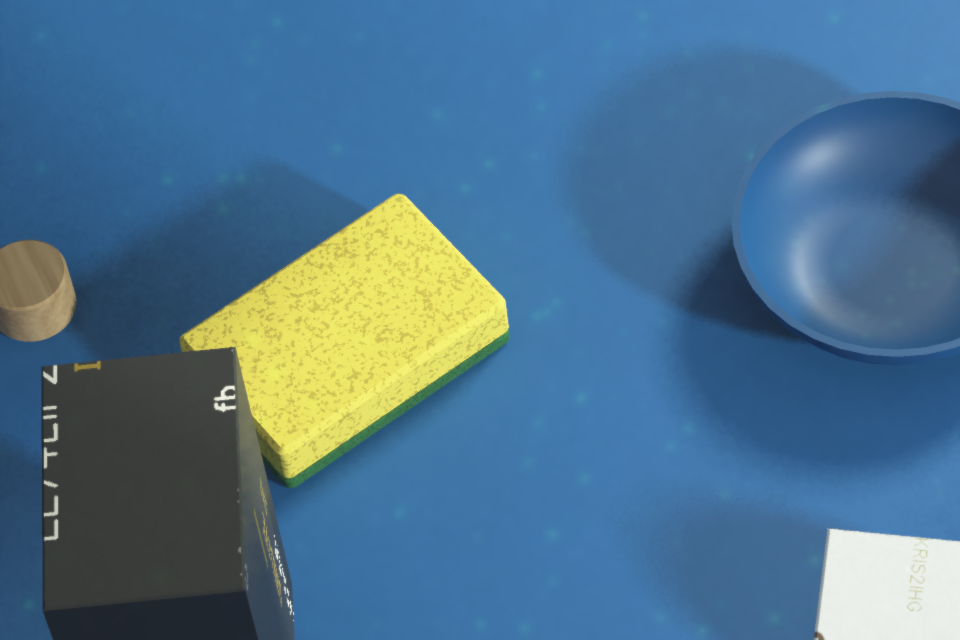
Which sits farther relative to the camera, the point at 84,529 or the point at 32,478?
the point at 32,478

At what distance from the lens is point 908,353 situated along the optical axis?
1.332 m

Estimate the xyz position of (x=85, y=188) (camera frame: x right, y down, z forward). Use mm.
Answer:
(-151, -50, 1439)

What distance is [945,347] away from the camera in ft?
4.370

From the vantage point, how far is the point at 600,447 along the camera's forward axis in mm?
1356

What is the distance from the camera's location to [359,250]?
1.381 metres

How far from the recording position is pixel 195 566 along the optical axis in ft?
3.812

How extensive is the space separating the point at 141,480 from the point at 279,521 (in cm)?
17.4

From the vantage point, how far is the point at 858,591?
3.198ft

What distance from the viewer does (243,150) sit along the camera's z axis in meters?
1.443

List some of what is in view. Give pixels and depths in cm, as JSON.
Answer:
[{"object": "box", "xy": [158, 504], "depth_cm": 117.5}, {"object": "bowl", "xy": [859, 227], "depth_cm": 139.6}]

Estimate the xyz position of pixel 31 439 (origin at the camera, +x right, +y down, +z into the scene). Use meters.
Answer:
(-0.164, 0.044, 1.377)

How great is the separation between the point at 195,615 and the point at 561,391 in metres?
0.245

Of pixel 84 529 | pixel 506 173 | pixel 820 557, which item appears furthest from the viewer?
pixel 506 173

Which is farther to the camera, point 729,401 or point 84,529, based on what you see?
point 729,401

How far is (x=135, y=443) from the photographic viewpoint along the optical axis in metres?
1.189

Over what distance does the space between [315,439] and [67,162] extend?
0.583 ft

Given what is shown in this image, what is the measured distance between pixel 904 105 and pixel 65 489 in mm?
384
